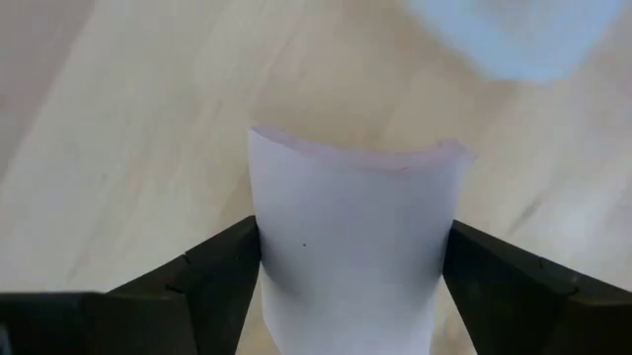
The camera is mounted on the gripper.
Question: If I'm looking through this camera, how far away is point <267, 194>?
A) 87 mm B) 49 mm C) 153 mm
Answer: A)

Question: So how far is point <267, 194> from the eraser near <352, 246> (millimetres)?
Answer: 26 mm

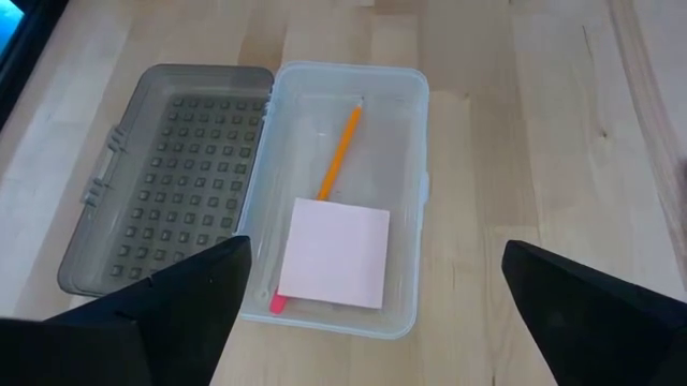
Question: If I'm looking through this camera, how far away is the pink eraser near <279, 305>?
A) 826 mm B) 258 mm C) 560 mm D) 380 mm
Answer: B)

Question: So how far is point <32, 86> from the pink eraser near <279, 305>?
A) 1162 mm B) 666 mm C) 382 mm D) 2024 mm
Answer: C)

